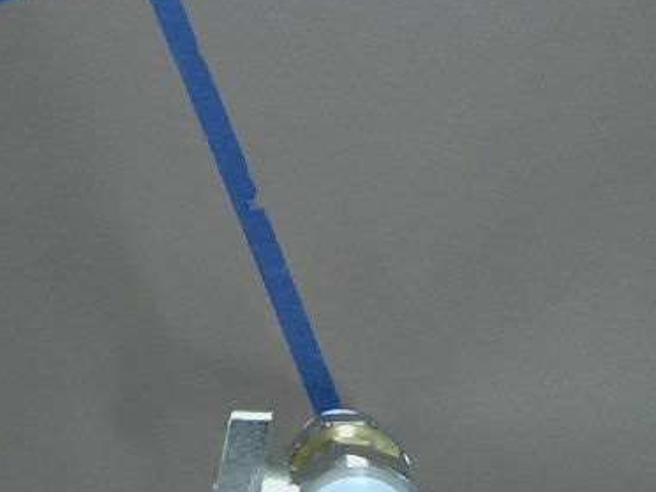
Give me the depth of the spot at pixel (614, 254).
The depth is 292 millimetres.

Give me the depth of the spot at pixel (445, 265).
The depth is 289 millimetres.

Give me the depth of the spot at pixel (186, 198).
The depth is 283 millimetres.

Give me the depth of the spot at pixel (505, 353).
The depth is 292 millimetres.

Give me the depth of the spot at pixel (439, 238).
The depth is 288 millimetres.

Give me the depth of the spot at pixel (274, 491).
The depth is 232 millimetres.

